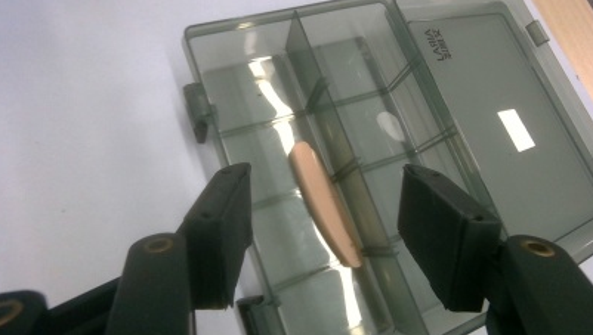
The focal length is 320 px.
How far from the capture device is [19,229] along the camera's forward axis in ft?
0.543

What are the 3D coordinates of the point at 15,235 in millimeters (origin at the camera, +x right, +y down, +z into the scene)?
(-146, 35, 165)

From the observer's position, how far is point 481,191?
0.176m

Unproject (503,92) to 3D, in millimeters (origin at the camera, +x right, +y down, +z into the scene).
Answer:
(156, -57, 240)

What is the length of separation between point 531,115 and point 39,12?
343 millimetres

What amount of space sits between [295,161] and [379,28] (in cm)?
10.9

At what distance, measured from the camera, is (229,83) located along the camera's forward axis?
205 millimetres

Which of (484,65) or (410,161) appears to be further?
(484,65)

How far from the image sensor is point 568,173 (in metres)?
0.230

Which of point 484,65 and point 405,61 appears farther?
point 484,65

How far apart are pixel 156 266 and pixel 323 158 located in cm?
14.9

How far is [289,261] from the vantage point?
0.604ft

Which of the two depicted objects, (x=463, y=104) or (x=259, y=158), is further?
(x=463, y=104)

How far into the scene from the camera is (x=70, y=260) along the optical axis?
0.545ft

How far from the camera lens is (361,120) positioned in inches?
8.45

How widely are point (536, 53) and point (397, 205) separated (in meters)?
0.176

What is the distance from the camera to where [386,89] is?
224mm

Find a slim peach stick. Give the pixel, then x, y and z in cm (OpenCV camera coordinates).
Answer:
(324,205), at (1.6, 2.2, 18.6)
